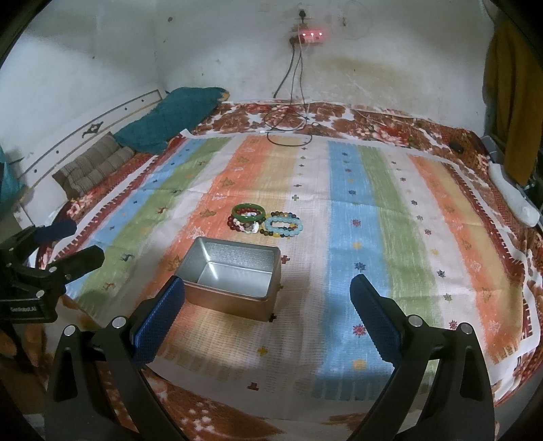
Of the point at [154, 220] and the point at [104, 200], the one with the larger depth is the point at [104, 200].
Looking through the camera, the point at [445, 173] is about 58 cm away.
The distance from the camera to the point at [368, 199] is 48 cm.
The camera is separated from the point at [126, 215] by 48 cm.
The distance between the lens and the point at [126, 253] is 38 cm.
